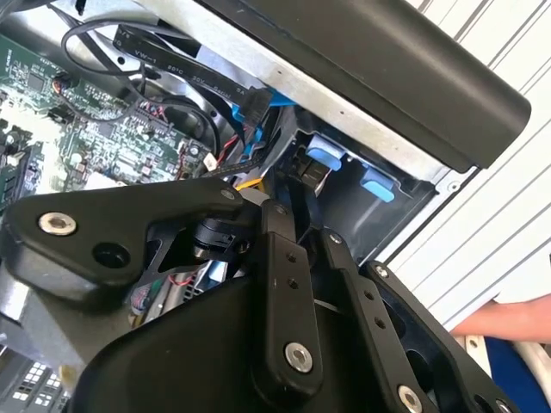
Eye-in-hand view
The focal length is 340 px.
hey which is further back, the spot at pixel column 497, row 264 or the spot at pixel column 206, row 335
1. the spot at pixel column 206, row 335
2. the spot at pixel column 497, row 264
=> 2
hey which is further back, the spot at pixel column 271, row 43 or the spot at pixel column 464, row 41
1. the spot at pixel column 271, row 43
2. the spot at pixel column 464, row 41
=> 2
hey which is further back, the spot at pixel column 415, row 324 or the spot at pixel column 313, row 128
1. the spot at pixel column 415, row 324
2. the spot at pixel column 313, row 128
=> 2
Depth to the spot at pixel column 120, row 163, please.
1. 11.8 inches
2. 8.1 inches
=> 1
